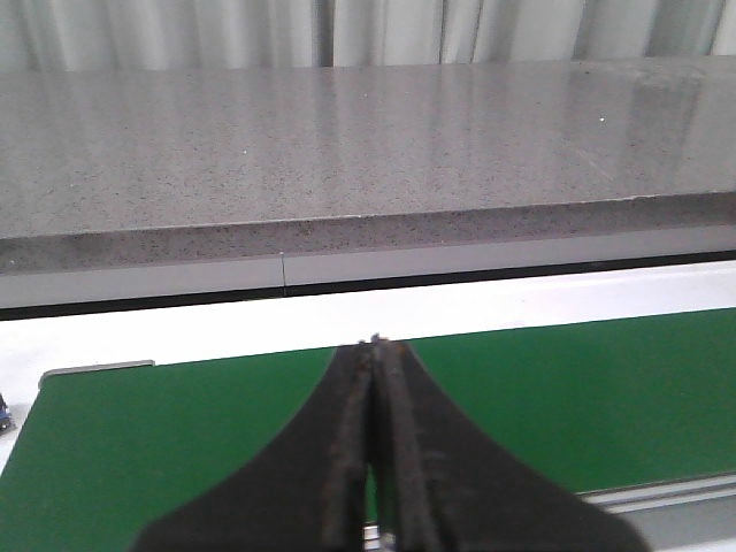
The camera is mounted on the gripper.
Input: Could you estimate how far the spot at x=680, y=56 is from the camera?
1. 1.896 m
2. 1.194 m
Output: 2
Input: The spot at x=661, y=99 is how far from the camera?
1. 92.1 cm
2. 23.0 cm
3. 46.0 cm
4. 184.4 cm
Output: 1
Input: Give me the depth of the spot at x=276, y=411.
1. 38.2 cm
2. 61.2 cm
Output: 1
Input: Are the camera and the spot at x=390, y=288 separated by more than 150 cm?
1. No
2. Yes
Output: 1
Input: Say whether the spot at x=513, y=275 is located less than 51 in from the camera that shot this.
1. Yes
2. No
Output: 1
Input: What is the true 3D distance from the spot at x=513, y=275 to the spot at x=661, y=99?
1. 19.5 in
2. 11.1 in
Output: 1
